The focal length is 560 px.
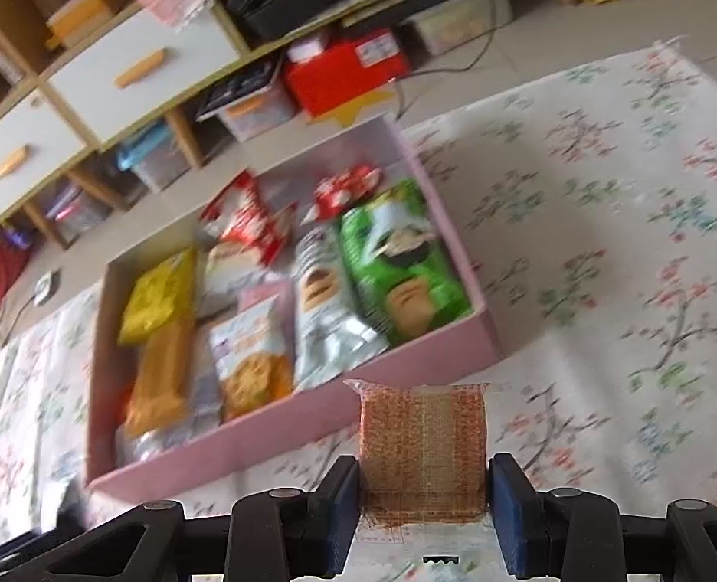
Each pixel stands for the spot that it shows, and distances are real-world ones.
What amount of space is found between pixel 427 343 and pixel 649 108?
0.23 meters

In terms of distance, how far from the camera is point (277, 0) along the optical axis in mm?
883

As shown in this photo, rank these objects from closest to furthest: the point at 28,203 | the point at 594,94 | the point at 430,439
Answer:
the point at 430,439 < the point at 594,94 < the point at 28,203

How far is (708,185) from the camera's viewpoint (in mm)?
275

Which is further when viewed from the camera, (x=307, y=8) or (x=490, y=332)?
(x=307, y=8)

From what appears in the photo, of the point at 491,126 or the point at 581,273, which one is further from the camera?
the point at 491,126

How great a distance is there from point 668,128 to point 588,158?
0.192ft

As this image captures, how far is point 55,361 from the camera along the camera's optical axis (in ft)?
1.44

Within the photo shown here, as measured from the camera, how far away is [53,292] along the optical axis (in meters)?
1.18

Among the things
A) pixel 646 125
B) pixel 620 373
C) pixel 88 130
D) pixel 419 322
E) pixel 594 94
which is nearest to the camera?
pixel 620 373

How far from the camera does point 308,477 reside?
278 millimetres

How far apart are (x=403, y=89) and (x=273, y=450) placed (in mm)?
861

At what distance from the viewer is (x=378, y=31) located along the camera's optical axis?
3.174 feet

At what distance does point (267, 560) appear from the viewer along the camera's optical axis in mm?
72

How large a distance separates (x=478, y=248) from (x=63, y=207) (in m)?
1.15

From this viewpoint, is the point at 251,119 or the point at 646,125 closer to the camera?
the point at 646,125

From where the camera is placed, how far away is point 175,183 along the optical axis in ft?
3.89

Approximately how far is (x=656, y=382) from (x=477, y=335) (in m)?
0.09

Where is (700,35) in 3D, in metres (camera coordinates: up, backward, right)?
(0.460, -0.793, 0.575)

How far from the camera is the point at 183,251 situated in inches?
15.85

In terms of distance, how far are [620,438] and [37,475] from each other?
0.40m

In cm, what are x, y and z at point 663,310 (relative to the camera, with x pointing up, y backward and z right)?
(-0.8, -24.6, 14.5)

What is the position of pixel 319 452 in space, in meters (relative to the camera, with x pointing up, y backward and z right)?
(-0.082, -0.284, -0.021)
